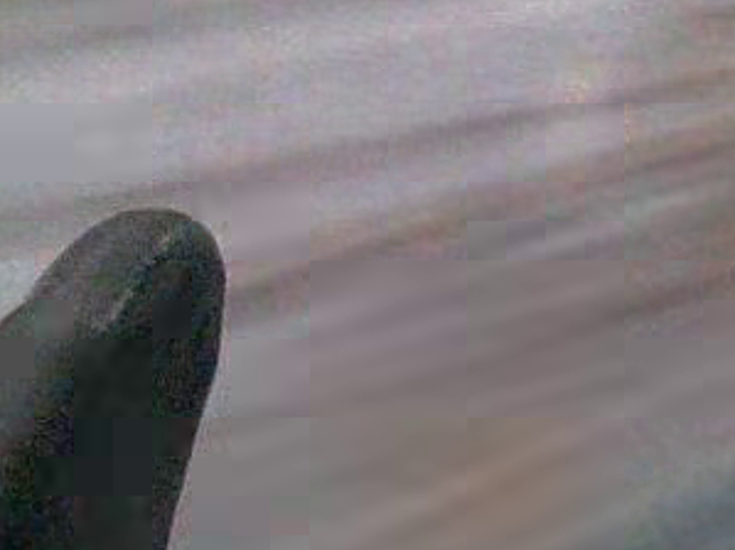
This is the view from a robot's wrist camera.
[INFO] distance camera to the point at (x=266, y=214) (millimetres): 198
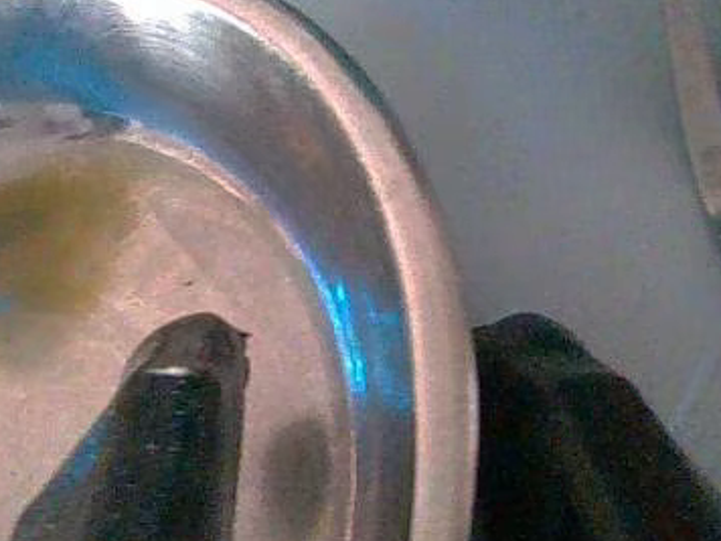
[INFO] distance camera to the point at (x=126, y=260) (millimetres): 144
